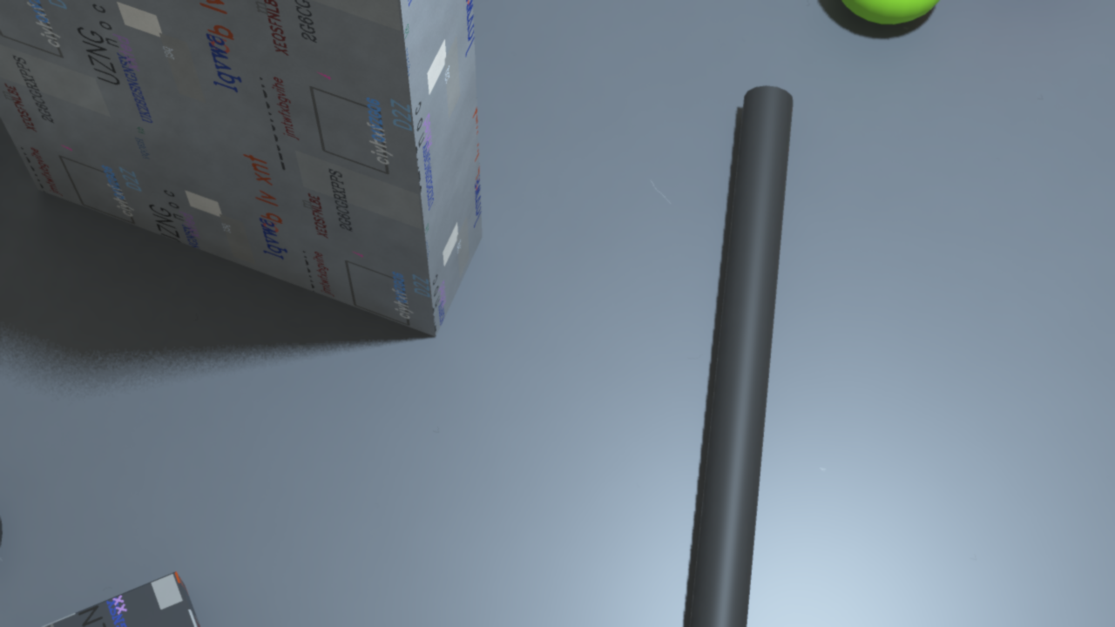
camera depth of the spot at (861, 603) - 77.2 cm
the spot at (390, 86) camera depth - 62.6 cm
the spot at (390, 86) to the spot at (125, 509) dist - 27.0 cm
camera-to-spot at (257, 217) distance - 77.7 cm
camera-to-spot at (229, 151) distance - 72.7 cm
